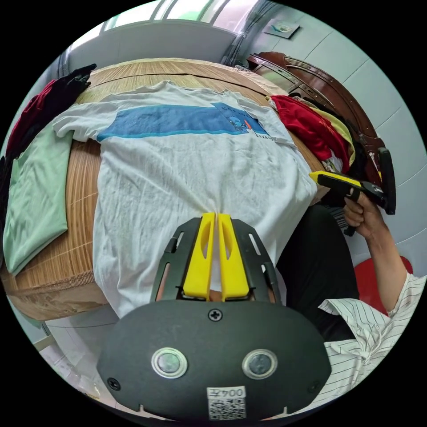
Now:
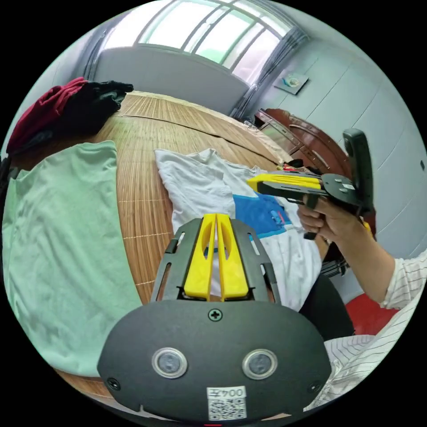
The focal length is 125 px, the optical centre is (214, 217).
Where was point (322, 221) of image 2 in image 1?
moved
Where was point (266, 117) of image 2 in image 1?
[259, 60]
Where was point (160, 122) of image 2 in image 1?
[124, 79]
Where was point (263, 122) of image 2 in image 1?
[257, 65]
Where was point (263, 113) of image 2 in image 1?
[255, 57]
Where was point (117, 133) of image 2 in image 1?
[85, 99]
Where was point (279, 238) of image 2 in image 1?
[233, 137]
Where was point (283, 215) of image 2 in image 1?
[254, 125]
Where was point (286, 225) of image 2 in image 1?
[254, 132]
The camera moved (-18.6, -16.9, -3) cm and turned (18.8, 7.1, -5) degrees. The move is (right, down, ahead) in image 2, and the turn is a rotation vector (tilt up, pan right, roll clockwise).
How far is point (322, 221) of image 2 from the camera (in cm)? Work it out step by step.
Match in image 1: it moved, so can't triangulate
Depth by eye ≈ 16.2 cm
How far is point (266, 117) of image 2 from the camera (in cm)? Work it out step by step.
Match in image 1: (259, 60)
Lens distortion: too large to triangulate
Depth by eye ≈ 163.5 cm
